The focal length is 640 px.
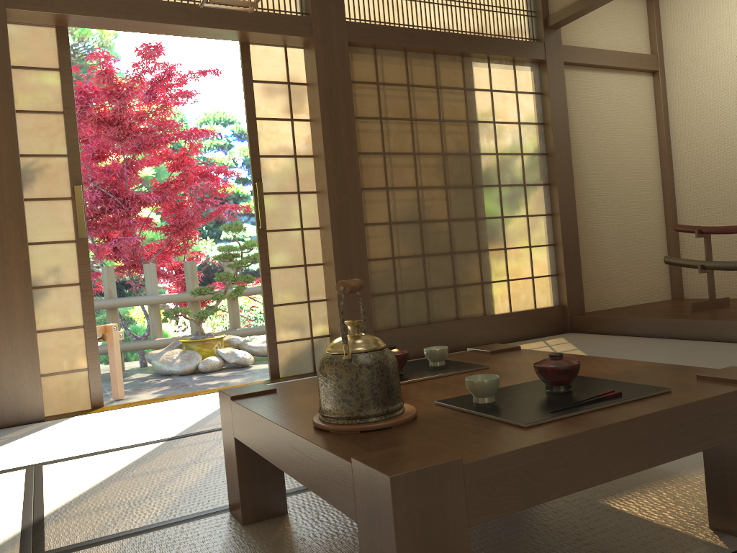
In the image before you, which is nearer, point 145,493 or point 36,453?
point 145,493

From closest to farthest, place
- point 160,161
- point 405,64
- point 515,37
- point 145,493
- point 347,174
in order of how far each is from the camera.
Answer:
point 145,493 < point 347,174 < point 405,64 < point 515,37 < point 160,161

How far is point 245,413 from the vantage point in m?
1.59

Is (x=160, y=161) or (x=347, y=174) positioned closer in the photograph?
(x=347, y=174)

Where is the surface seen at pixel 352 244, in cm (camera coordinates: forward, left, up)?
(432, 11, 22)

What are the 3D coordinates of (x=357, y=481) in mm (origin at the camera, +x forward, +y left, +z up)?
(1029, 18, -330)

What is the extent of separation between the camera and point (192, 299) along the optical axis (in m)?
6.47

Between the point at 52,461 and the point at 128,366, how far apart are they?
5.08 m

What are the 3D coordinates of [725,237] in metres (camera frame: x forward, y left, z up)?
(5.46, -3.06, 0.34)

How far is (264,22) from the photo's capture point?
4088 millimetres

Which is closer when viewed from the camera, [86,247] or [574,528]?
[574,528]

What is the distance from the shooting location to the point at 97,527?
1792mm

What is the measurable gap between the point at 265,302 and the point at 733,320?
300 cm

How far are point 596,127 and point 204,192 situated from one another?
3986 mm

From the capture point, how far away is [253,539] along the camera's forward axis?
161 cm

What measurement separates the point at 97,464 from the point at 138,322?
7.71 meters

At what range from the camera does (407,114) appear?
4664 mm

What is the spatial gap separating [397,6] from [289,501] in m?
3.85

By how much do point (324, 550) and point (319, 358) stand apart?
2.90m

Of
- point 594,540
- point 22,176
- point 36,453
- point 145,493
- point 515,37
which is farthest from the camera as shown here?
point 515,37

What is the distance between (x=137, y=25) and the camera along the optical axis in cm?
379

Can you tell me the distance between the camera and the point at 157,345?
6282mm

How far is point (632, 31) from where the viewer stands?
227 inches
